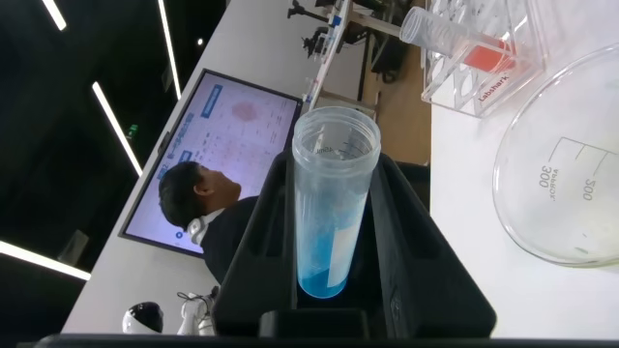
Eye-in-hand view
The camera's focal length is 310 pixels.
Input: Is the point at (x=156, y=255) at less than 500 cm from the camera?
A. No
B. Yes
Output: B
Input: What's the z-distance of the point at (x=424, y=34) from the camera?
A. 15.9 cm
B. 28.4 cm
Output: B
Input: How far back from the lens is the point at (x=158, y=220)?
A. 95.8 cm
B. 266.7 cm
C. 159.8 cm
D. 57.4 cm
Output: B
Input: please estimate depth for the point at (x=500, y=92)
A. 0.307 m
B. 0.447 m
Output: A
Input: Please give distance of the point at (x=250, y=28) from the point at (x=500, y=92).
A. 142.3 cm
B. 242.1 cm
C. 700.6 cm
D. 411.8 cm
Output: D
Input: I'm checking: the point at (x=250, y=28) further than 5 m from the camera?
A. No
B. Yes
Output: A
